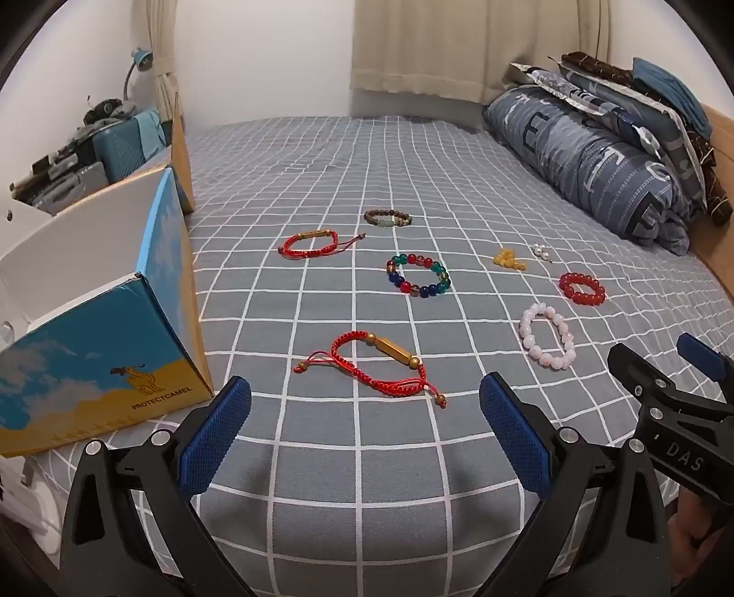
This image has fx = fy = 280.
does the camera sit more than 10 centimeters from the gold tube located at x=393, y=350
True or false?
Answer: True.
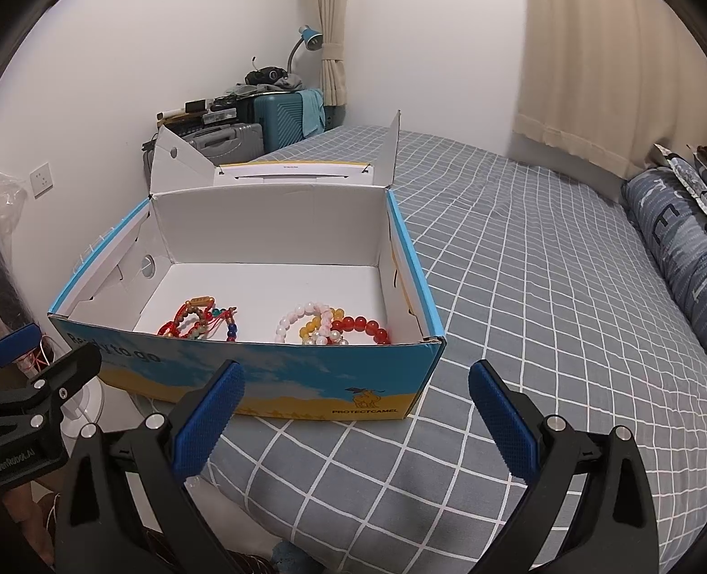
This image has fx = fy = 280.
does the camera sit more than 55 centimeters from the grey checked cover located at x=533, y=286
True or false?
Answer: False.
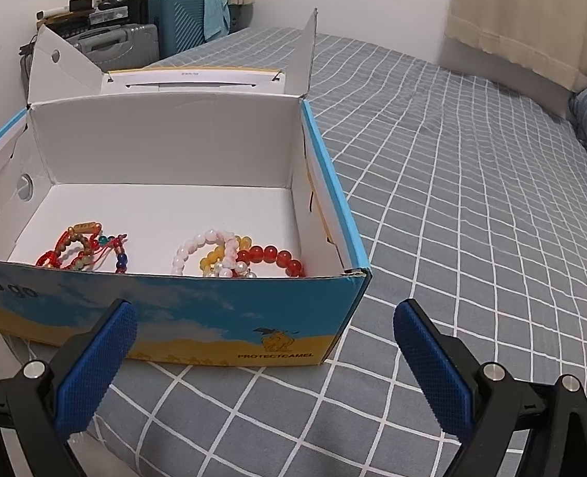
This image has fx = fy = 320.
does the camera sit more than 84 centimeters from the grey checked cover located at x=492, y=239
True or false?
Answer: False.
